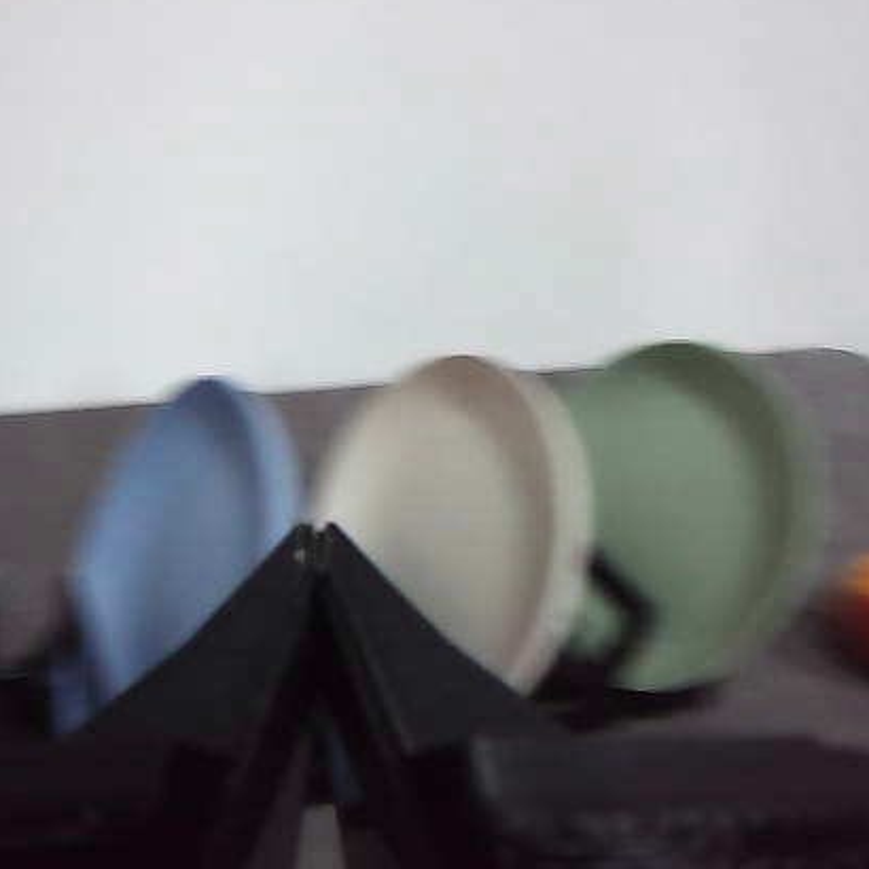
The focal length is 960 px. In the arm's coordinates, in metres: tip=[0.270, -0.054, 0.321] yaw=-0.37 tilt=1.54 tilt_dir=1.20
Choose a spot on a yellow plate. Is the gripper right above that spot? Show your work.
Yellow plate: pixel (458, 511)
Where the gripper would land: below the image
Gap right in the image ≈ 0.100 m
Gap up in the image ≈ 0.351 m
Image right, in the arm's axes = (cos(yaw), sin(yaw)) = (cos(-0.37), sin(-0.37)) = (0.932, -0.362)
Image up, in the arm's axes = (-sin(yaw), cos(yaw)) = (0.362, 0.932)
Move = gap right × image right + gap up × image up = 0.100 × (0.932, -0.362) + 0.351 × (0.362, 0.932) = (0.220, 0.291) m
Goal = tip + move = (0.270, -0.054) + (0.220, 0.291) = (0.490, 0.237) m
Distance to move = √(0.220² + 0.291²) = 0.365 m
Lined up (within 0.02 m)? 0.365 ≥ 0.02, so no
